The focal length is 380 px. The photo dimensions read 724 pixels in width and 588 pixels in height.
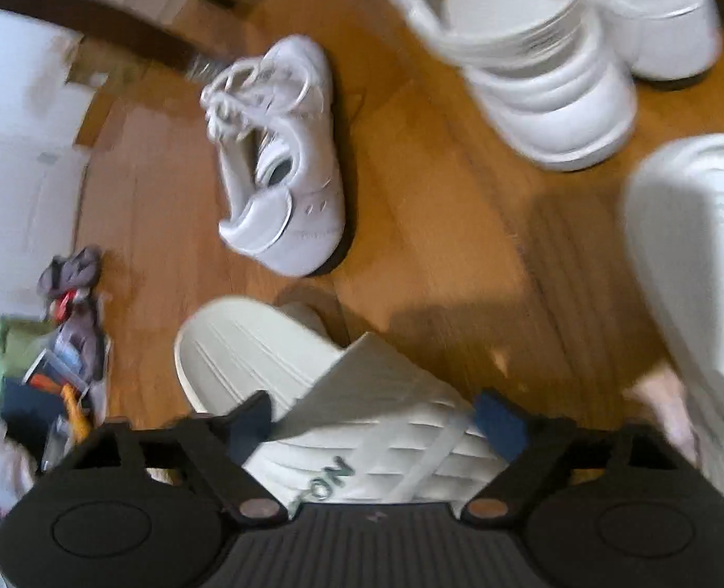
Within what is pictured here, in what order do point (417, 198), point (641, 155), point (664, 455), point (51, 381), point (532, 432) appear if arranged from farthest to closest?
point (51, 381)
point (417, 198)
point (641, 155)
point (532, 432)
point (664, 455)

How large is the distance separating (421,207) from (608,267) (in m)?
0.14

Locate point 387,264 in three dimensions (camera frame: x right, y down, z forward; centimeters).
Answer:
(1.9, -2.2, 28.7)

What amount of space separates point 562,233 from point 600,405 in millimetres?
102

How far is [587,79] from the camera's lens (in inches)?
5.55

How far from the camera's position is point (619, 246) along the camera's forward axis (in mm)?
180

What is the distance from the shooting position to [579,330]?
0.19 meters

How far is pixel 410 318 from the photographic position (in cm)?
26.8

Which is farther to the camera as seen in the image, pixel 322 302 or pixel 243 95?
pixel 322 302

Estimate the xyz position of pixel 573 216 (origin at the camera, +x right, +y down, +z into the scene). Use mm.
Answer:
(123, -46, 200)

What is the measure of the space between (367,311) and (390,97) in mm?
183

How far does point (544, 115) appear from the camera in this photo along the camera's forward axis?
17.2 centimetres

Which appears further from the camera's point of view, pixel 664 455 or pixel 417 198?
pixel 417 198

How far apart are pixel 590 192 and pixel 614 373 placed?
4.11 inches

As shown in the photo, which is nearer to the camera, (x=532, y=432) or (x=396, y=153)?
(x=532, y=432)

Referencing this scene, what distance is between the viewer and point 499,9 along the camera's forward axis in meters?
0.15

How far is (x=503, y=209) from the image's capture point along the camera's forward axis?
230 mm

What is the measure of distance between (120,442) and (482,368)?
8.05 inches

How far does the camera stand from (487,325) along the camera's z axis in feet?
0.76

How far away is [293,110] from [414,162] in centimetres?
9.8

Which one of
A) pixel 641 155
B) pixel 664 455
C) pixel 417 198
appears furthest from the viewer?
pixel 417 198

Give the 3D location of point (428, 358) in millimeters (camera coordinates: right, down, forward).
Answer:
(44, 43, 253)

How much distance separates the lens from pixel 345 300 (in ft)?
1.01
